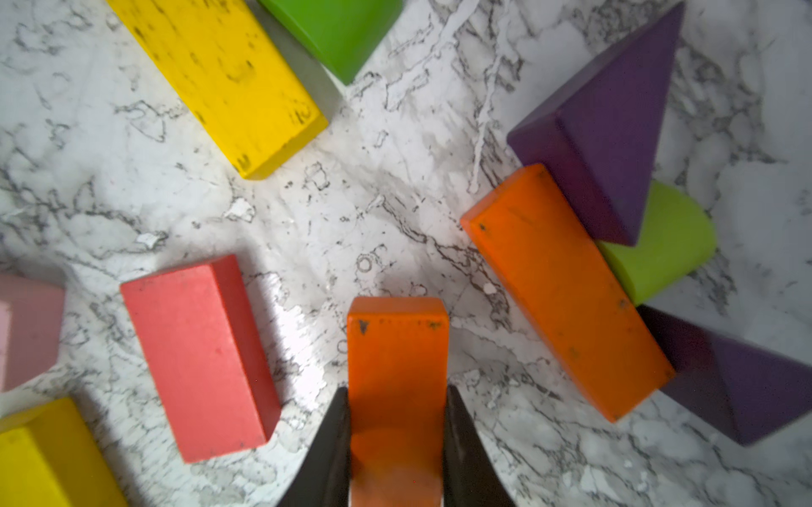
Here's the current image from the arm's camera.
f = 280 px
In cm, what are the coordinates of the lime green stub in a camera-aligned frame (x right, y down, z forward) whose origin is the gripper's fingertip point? (8.5, -5.1, -0.4)
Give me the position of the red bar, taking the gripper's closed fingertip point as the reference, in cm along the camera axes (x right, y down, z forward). (-6.4, -1.8, -0.5)
